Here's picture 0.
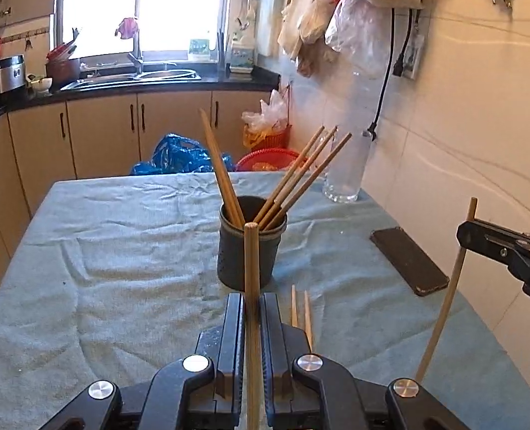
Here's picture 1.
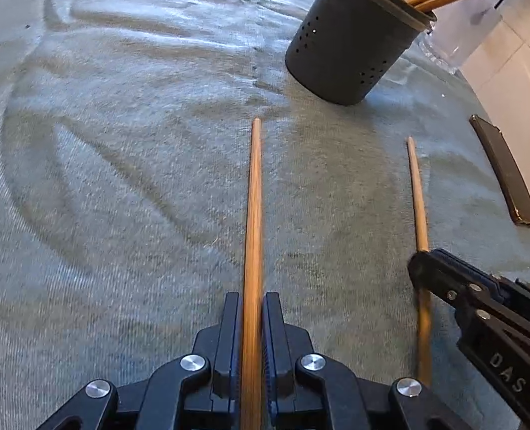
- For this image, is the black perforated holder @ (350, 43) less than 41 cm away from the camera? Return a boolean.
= True
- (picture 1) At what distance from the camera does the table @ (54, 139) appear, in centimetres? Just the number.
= 12.9
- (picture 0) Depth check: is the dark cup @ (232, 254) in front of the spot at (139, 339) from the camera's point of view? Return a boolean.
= False
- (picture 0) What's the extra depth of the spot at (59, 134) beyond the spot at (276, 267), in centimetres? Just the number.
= 81.8
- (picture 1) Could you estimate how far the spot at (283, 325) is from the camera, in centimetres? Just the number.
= 9.8
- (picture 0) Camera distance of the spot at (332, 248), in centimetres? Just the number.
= 49.9
